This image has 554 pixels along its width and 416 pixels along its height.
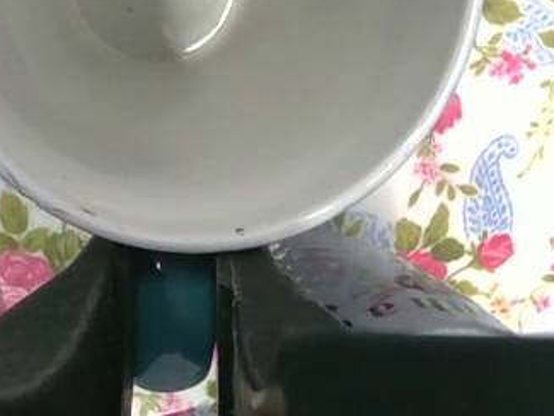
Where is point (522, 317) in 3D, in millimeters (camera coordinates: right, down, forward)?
(83, 37, 263)

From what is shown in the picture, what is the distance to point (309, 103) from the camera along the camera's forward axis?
0.424 ft

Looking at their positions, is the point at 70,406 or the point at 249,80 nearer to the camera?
the point at 70,406

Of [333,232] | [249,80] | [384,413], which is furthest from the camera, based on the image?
[333,232]

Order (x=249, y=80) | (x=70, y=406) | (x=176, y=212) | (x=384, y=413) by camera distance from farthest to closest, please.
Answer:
(x=249, y=80), (x=176, y=212), (x=70, y=406), (x=384, y=413)

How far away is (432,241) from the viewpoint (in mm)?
244

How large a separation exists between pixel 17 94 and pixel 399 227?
0.155 meters

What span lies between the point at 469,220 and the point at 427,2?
0.458 feet

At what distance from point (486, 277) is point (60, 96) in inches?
6.93

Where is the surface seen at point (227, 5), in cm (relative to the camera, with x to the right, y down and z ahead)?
(-1.0, -4.2, 14.9)

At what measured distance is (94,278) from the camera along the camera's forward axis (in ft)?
0.331

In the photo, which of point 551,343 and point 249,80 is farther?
point 249,80

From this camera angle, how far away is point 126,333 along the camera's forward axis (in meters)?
0.100

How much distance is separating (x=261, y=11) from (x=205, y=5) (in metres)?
0.012

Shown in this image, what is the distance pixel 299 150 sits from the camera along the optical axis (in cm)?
12.3

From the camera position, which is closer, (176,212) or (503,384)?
(503,384)

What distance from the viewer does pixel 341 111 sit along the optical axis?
0.124 meters

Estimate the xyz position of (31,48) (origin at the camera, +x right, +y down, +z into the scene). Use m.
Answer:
(-0.040, -0.026, 0.116)

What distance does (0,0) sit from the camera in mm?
108

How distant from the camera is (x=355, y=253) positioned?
0.202m

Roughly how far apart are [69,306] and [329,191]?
0.043 meters

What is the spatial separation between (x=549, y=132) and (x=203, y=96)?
0.479ft

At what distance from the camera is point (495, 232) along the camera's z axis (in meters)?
0.250
